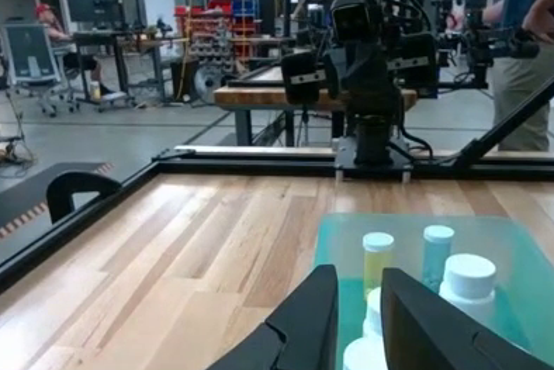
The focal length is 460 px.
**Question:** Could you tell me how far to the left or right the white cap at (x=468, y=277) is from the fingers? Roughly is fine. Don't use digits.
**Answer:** Right four inches

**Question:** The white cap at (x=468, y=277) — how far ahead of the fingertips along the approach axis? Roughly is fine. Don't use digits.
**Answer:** Eight inches

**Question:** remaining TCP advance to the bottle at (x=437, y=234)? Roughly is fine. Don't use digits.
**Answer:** Eleven inches

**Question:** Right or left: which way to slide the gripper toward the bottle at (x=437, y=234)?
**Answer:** Right

